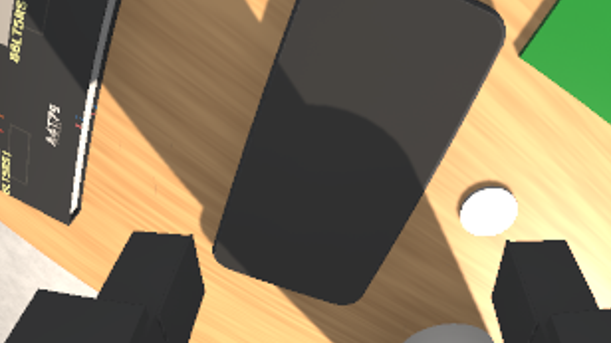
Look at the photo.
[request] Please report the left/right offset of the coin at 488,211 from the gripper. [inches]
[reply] 2.3 inches to the right
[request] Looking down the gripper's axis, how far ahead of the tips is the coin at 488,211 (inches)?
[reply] 3.3 inches
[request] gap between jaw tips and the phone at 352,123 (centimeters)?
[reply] 8.1 centimeters
